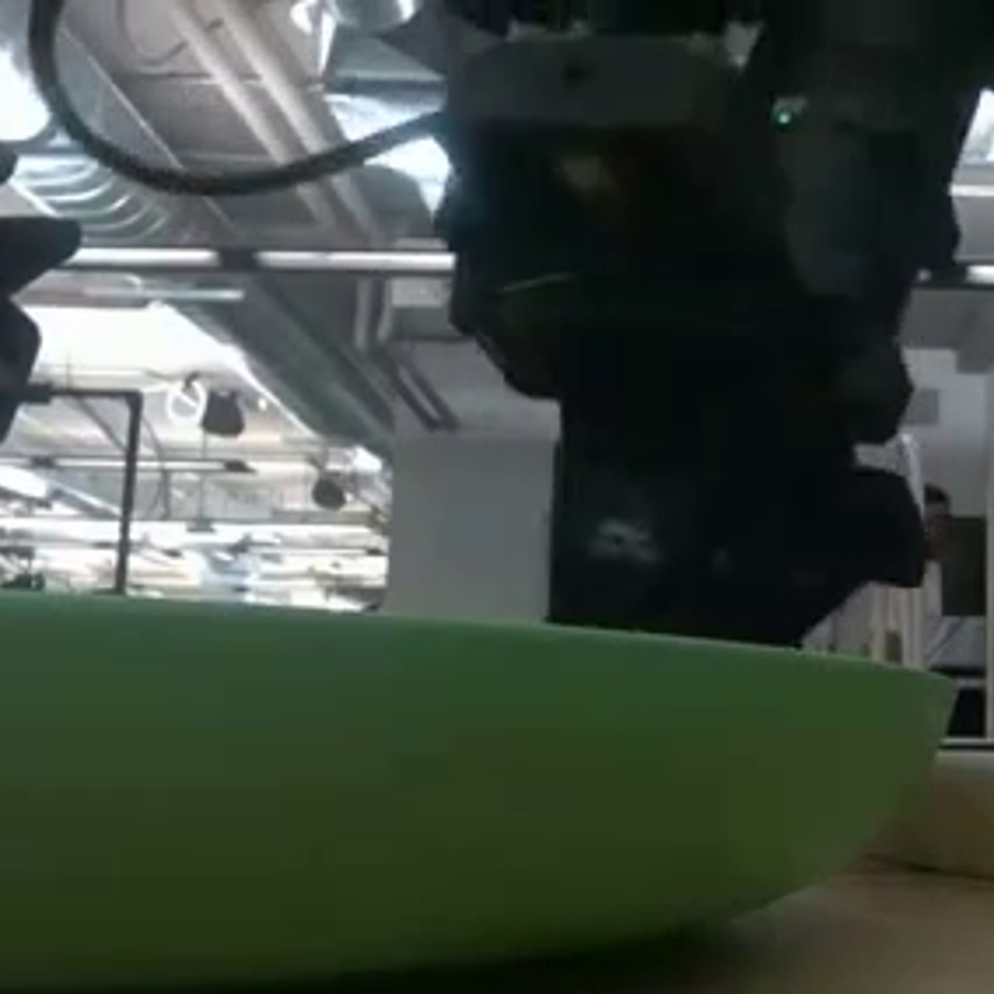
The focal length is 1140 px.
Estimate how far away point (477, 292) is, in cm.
27.3
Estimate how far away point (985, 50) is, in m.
0.268
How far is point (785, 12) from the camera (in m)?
0.264
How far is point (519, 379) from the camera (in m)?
0.308
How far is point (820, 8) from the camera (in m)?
0.257
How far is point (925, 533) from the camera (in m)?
0.308
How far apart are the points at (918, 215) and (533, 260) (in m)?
0.089
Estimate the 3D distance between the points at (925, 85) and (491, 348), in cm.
12.1
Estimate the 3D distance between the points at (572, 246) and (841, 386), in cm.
7.1
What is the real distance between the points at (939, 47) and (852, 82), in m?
0.025
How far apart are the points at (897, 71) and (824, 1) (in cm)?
2.4
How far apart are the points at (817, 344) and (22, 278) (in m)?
0.262
